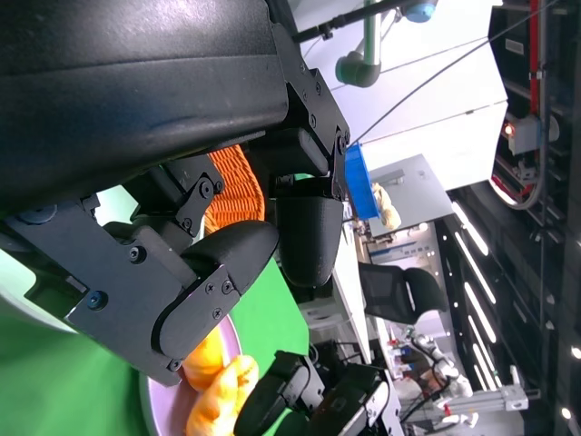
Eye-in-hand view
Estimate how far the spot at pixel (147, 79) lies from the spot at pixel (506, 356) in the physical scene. The distance is about 5.79 m.
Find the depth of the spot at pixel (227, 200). I'd estimate 0.56 m.
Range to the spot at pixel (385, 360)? Depth: 2.44 m.
